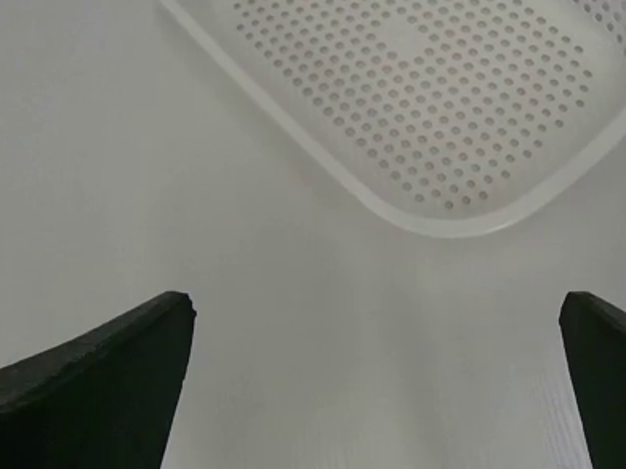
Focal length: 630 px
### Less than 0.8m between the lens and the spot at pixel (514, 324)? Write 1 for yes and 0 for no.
1

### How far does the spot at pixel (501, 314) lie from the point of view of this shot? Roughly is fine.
0.39m

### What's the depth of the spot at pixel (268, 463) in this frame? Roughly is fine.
0.40m

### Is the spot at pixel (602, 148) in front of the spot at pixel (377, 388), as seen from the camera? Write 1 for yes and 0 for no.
1

